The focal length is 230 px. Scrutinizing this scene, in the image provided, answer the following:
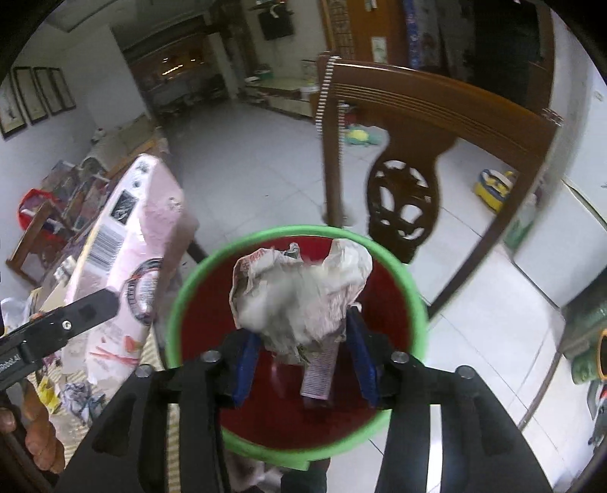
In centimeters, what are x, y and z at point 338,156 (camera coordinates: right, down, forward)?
(7.7, -22.2, 48.4)

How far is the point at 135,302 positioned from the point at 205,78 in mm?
5880

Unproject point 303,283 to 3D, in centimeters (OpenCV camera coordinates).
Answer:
(0.0, 1.3, 11.3)

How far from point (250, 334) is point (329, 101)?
447mm

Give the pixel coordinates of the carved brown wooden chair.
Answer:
(406, 205)

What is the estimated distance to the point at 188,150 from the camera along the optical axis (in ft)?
8.483

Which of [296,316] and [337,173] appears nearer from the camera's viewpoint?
[296,316]

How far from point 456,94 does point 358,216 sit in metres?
1.147

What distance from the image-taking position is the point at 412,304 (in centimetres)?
18.1

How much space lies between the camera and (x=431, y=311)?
1.430ft

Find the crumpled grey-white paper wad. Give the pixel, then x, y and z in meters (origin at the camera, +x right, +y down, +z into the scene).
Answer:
[300, 292], at (-0.002, 0.018, 0.111)

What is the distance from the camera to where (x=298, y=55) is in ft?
6.821

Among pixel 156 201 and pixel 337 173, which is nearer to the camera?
pixel 156 201

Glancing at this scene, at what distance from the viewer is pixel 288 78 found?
257.7cm

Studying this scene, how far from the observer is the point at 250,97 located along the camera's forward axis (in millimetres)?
3072

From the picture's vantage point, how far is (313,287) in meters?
0.112

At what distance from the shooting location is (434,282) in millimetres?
1020

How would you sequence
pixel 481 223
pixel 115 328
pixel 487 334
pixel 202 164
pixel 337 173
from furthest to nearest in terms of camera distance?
pixel 202 164
pixel 481 223
pixel 487 334
pixel 337 173
pixel 115 328

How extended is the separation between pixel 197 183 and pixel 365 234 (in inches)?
63.94
